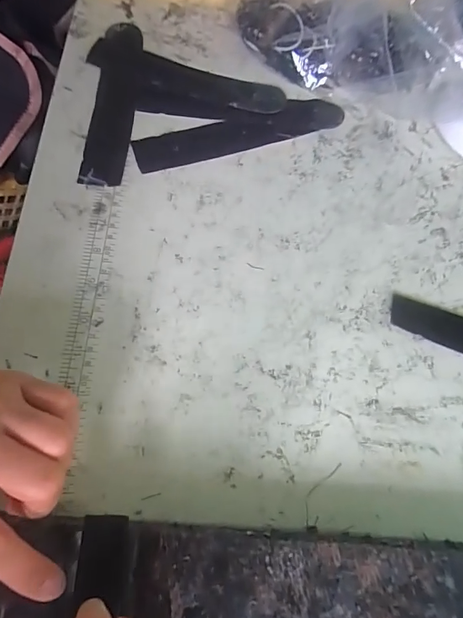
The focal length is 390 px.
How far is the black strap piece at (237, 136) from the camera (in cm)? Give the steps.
Endpoints: (136, 160), (340, 106)
Real size ≈ 18.5 cm
Size in the image = √((340 - 136)² + (160 - 106)²) = 211 px
Distance = focal length · real size / size in the image = 390 · 18.5 / 211 = 34.2 cm
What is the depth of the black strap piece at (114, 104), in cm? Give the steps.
Endpoints: (117, 24), (100, 186)
Real size ≈ 14.6 cm
Size in the image = √((117 - 100)² + (186 - 24)²) = 163 px
Distance = focal length · real size / size in the image = 390 · 14.6 / 163 = 34.9 cm
